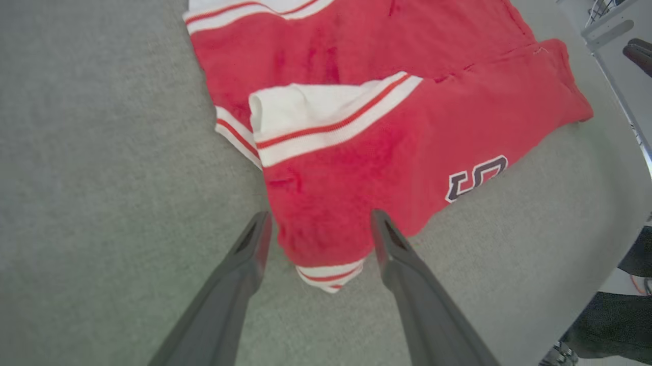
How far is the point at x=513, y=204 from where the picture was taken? 24.2 cm
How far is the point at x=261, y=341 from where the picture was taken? 15.0 cm
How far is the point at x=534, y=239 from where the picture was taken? 24.3 cm
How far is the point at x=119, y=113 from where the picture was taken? 16.7 cm
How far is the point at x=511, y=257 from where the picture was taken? 22.6 cm
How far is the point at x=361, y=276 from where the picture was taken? 17.7 cm
